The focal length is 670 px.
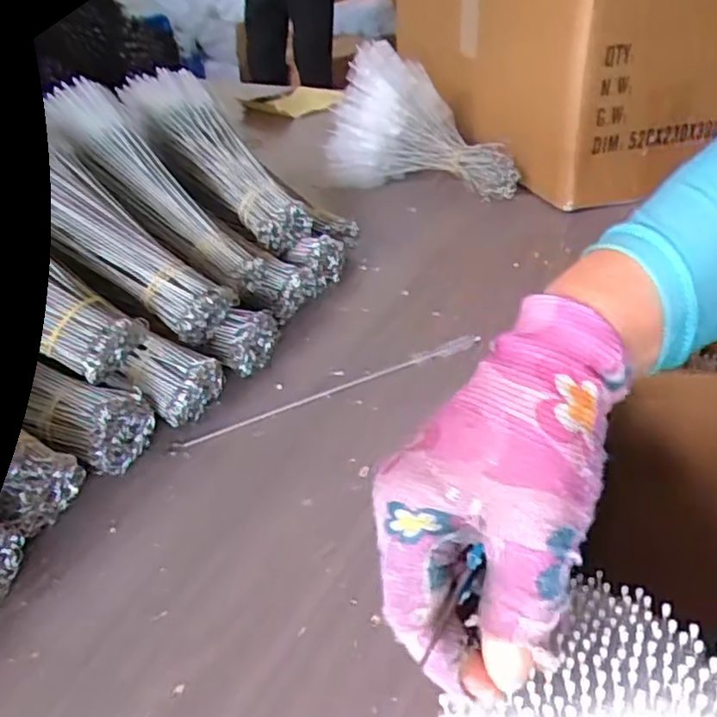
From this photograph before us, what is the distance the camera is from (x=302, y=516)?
37.5 centimetres

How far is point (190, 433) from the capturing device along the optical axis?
43.4cm

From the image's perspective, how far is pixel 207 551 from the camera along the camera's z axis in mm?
354

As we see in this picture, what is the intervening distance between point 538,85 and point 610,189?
1.432 feet

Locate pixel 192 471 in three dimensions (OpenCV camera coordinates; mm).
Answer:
(-100, 68, 403)

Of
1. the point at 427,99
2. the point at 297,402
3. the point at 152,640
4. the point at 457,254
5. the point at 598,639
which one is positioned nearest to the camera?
the point at 598,639

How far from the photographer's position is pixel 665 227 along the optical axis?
25.5cm

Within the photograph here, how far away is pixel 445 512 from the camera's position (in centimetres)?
22.6

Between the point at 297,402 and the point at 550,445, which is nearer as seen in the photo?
the point at 550,445

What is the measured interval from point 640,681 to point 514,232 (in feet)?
1.66

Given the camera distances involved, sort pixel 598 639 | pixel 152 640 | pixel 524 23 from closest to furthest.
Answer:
1. pixel 598 639
2. pixel 152 640
3. pixel 524 23

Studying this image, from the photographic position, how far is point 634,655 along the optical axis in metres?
0.25

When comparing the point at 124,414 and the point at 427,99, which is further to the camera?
the point at 427,99

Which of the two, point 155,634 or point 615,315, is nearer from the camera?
point 615,315

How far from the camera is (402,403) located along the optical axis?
0.45 m

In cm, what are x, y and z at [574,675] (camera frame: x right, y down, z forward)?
(7.9, 11.5, 24.4)

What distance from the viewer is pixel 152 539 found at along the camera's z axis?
36.0 centimetres

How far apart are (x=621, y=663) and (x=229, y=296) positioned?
323 mm

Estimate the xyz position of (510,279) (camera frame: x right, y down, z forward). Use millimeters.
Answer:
(136, -70, 598)

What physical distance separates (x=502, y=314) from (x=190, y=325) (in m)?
0.24

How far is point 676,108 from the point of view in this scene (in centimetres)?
68.5

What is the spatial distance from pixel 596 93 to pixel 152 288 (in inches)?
18.26

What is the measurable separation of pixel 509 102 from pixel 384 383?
0.84 m
